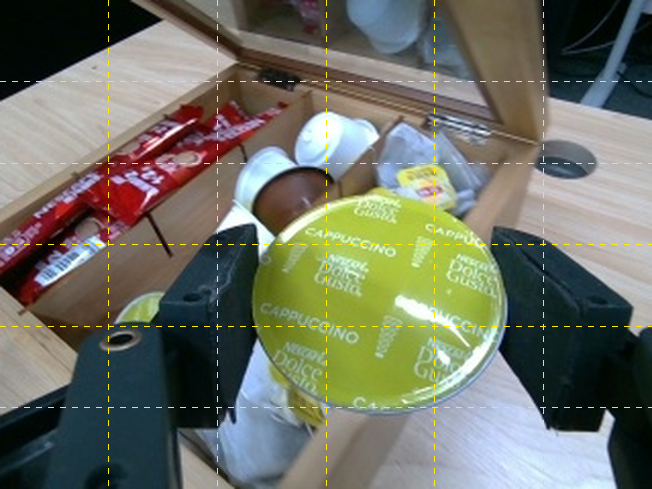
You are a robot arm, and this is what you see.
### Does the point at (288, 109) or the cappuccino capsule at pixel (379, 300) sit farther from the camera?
the point at (288, 109)

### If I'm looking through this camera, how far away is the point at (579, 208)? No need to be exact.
0.30 m

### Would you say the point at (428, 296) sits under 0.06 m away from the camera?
no

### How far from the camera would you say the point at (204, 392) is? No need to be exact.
0.07 m

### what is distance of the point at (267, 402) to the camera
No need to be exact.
0.16 m

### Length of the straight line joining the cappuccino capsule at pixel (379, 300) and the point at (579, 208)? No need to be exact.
0.28 m

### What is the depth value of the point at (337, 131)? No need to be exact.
0.26 m

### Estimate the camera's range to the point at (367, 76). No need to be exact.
0.27 m

